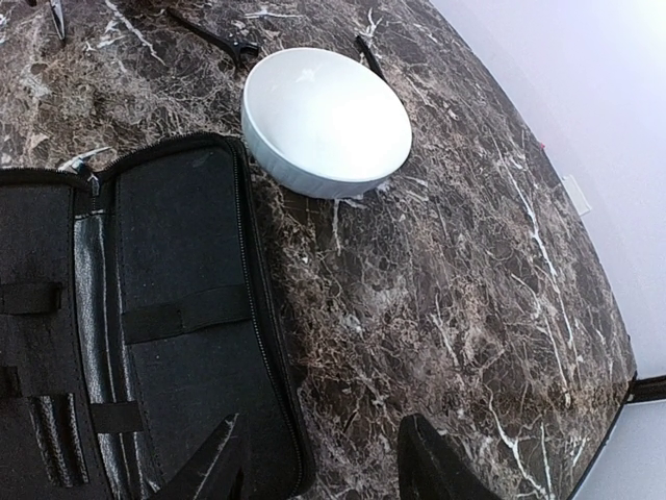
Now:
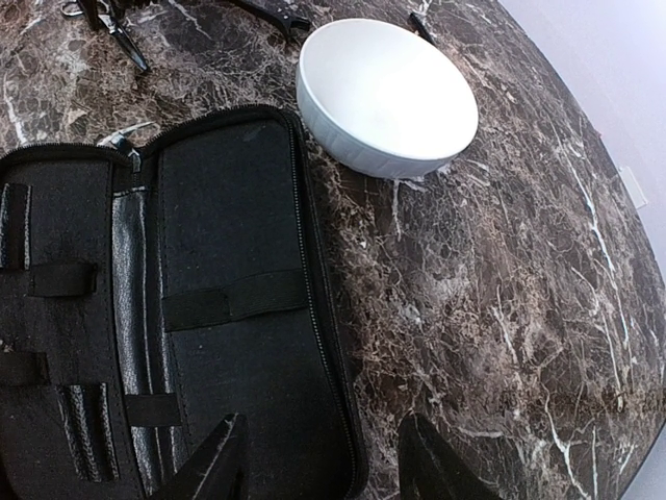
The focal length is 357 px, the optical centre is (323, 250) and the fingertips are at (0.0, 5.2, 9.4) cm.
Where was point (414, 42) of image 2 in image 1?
[354, 70]
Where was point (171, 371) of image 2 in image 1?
[131, 380]
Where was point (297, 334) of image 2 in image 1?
[243, 343]
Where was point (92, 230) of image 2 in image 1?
[55, 251]
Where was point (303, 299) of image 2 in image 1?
[247, 311]
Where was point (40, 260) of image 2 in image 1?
[8, 280]
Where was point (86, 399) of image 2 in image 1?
[56, 409]
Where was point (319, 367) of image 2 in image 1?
[264, 373]
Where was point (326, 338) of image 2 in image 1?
[269, 346]
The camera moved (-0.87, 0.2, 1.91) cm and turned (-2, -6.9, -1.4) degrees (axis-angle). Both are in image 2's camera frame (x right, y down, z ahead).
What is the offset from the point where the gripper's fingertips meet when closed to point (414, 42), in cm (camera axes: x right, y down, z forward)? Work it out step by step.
Same point in image 1: (354, 70)
Lens distortion: too large to triangulate
Depth by eye ≈ 21.6 cm
Right of the camera ≈ 6.4 cm
Down from the camera ≈ -14.6 cm
From the fingertips = (right, down, depth) - fingertips = (6.4, -14.6, 21.6) - (0.0, 5.2, 9.4) = (6.4, -19.8, 12.2) cm
Between the fingers? no
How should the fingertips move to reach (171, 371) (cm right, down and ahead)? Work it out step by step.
Same point in image 1: (131, 380)
Lens distortion: too large to triangulate
Depth by eye ≈ 16.4 cm
Right of the camera ≈ -7.8 cm
Down from the camera ≈ 6.1 cm
From the fingertips = (right, down, depth) - fingertips = (-7.8, 6.1, 16.4) - (0.0, 5.2, 9.4) = (-7.8, 0.9, 7.0) cm
Between the fingers? no
